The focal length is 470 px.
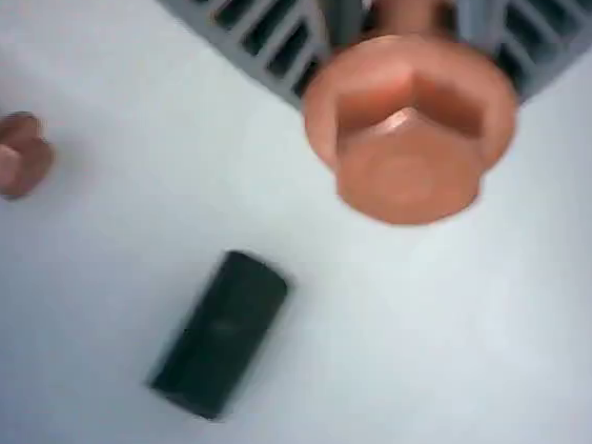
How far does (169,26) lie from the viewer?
0.260 meters

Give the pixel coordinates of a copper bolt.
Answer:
(410, 134)

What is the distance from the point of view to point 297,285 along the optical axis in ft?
0.855

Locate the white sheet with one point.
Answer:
(452, 376)

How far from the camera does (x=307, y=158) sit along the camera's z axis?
0.253 meters

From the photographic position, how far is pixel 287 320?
10.37 inches

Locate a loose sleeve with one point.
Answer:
(222, 335)

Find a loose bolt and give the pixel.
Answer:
[0, 155]

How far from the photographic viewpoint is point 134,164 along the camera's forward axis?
272 millimetres
